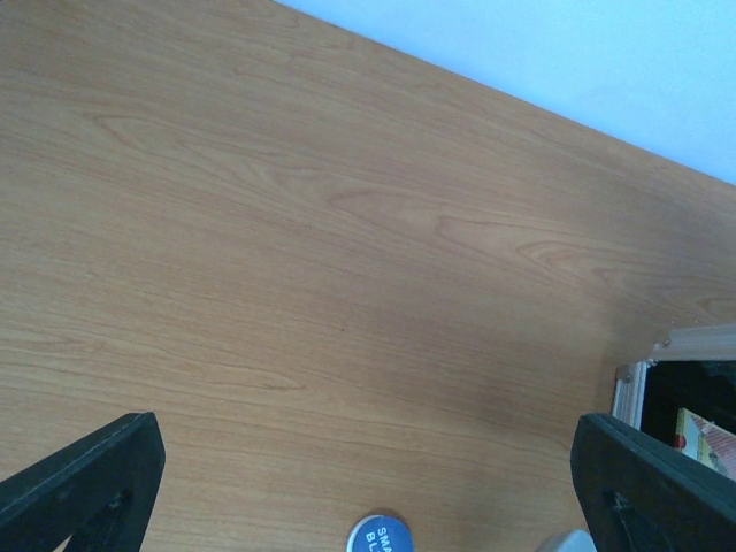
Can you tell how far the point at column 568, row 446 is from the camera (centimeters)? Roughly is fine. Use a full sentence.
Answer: The camera is separated from the point at column 568, row 446 by 40 cm.
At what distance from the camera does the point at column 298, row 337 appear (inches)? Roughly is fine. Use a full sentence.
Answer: From the viewpoint of this photo, the point at column 298, row 337 is 14 in away.
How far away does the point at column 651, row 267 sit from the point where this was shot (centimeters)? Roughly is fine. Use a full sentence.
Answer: The point at column 651, row 267 has a depth from the camera of 51 cm.
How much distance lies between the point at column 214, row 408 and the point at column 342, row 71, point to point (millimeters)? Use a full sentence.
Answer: distance from the point at column 214, row 408 to the point at column 342, row 71 is roughly 348 mm
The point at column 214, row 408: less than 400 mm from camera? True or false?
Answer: True.
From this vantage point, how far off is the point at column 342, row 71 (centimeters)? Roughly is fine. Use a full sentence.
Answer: In camera coordinates, the point at column 342, row 71 has a depth of 46 cm.
